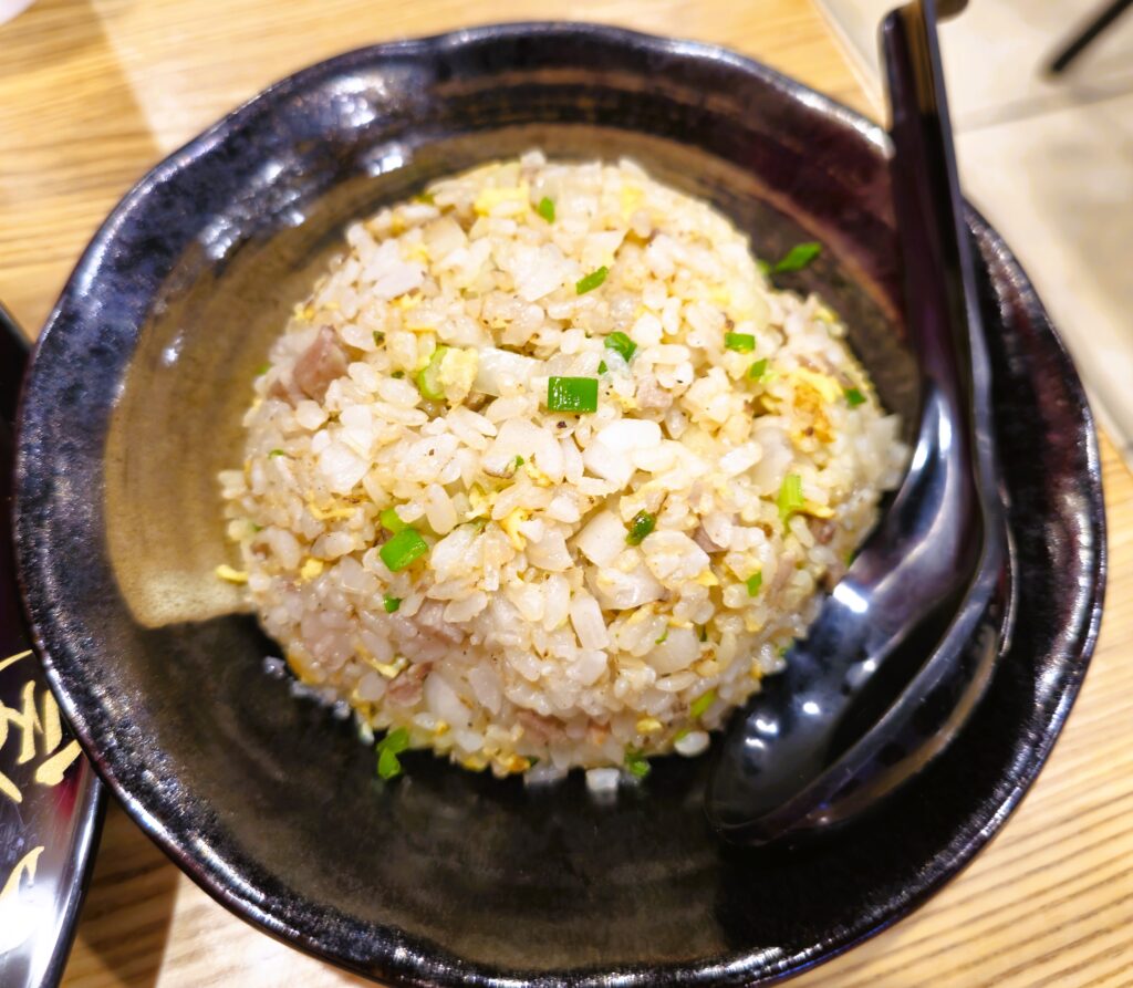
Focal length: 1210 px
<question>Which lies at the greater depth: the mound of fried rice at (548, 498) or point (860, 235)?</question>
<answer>Point (860, 235)</answer>
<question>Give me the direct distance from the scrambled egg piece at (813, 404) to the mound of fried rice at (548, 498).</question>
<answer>6.4 cm</answer>
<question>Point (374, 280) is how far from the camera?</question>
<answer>24.9 cm</answer>
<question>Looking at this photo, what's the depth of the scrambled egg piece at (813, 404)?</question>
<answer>24.9 cm</answer>
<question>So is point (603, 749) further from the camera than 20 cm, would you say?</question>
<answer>Yes</answer>
